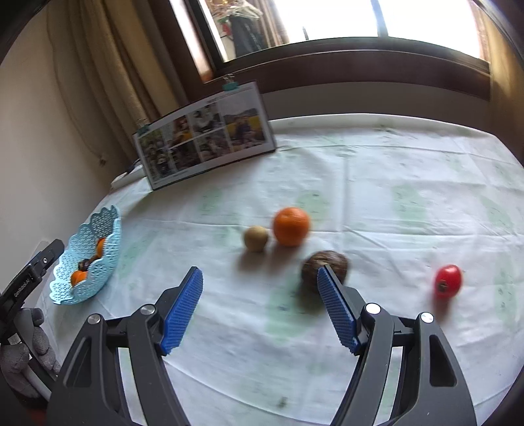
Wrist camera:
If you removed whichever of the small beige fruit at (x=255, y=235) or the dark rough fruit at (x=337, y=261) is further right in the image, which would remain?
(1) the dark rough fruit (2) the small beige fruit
(2) the small beige fruit
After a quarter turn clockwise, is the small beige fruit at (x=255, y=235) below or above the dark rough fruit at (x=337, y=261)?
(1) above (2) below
(1) above
